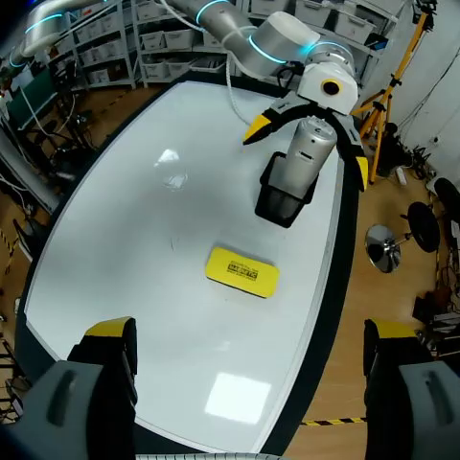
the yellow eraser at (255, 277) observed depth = 29.8 centimeters.
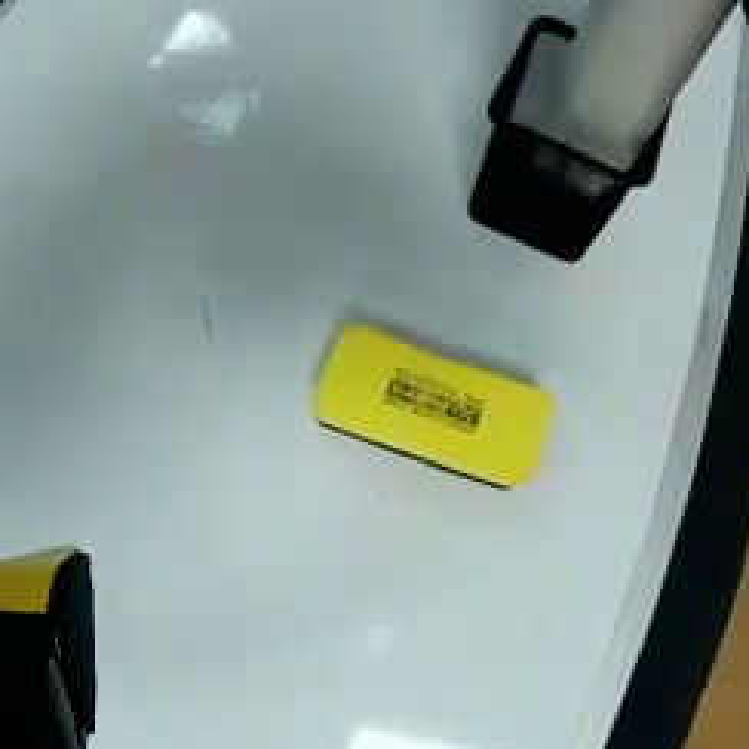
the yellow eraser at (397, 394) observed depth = 29.9 centimeters.
